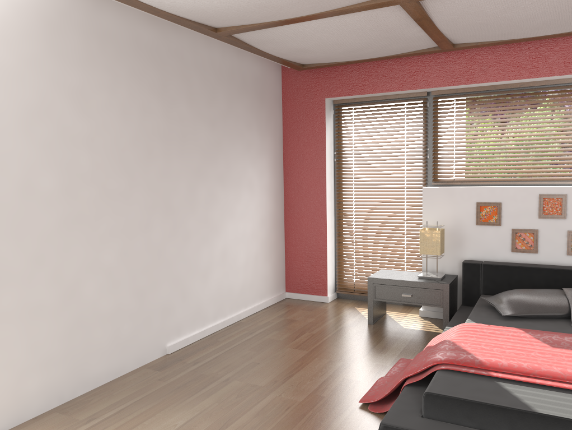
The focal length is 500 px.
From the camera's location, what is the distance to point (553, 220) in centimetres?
406

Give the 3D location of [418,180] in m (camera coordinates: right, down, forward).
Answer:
(1.29, -0.34, 4.83)

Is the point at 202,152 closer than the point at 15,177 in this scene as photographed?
No

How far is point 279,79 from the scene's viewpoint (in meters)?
5.19

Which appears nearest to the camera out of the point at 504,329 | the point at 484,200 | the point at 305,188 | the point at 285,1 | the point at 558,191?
the point at 285,1

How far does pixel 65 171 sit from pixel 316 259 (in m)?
2.89

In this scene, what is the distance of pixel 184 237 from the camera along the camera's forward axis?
3919 millimetres

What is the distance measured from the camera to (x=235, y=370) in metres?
3.42

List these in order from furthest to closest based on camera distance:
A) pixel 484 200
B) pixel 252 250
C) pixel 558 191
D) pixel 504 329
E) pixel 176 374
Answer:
pixel 252 250, pixel 484 200, pixel 558 191, pixel 176 374, pixel 504 329

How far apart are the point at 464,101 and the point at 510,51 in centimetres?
58

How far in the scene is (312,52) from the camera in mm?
4065

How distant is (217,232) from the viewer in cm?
430

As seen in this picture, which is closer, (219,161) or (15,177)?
(15,177)

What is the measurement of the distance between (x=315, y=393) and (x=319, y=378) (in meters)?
0.24

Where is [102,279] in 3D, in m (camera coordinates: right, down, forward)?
(-1.19, 0.42, 3.21)

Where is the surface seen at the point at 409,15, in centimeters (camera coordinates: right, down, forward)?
(81, -130, 326)

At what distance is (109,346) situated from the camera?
3279mm

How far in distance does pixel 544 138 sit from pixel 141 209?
3401 millimetres

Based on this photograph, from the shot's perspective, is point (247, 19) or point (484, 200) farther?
point (484, 200)

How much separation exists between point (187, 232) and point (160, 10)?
5.43 ft

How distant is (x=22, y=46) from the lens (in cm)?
269

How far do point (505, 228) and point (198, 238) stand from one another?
2.60m

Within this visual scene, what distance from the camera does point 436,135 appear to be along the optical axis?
15.5 feet
